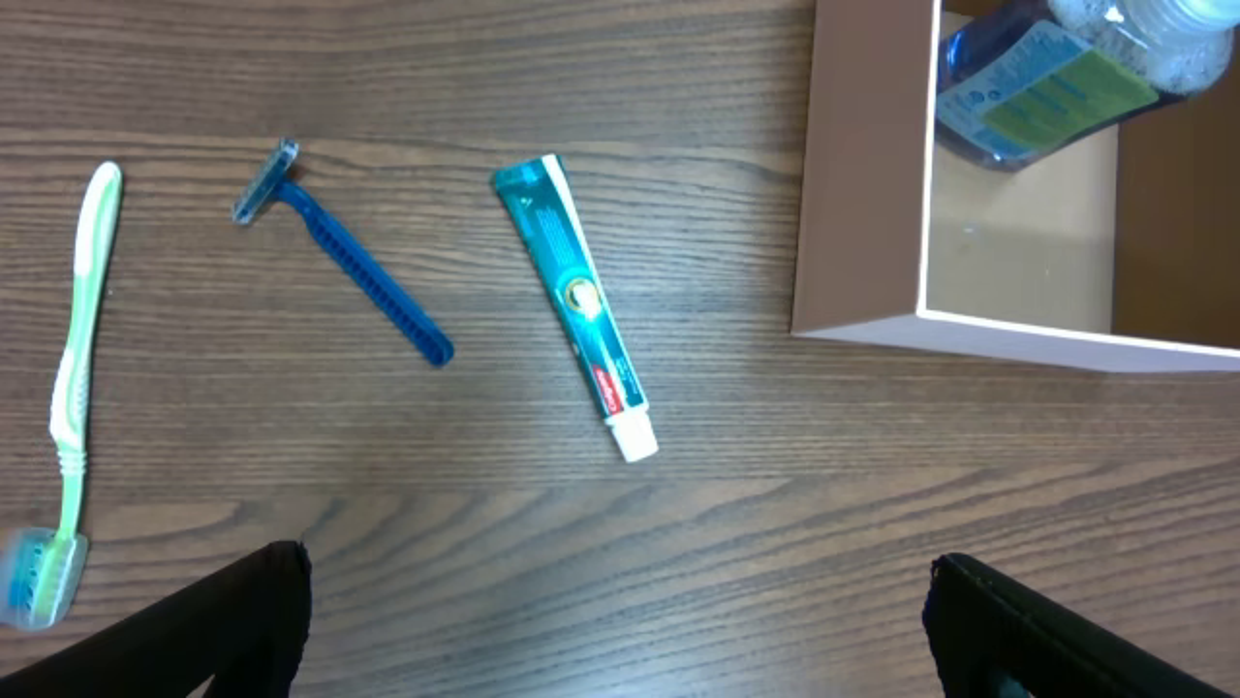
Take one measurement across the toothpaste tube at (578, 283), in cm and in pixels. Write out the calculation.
Actual size ≈ 14.3 cm
Opposite edges: (523, 164), (656, 449)
Size in pixels = √((656 − 523)² + (449 − 164)²) = 315 px
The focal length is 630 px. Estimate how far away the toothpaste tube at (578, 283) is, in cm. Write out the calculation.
Distance = focal length × actual size ÷ size in pixels = 630 × 14.3 ÷ 315 = 28.6 cm
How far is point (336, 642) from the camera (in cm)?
27.2
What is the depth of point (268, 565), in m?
0.08
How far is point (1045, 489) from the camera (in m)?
0.33
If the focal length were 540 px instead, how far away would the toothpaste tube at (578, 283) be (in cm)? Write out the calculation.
Distance = focal length × actual size ÷ size in pixels = 540 × 14.3 ÷ 315 = 24.5 cm
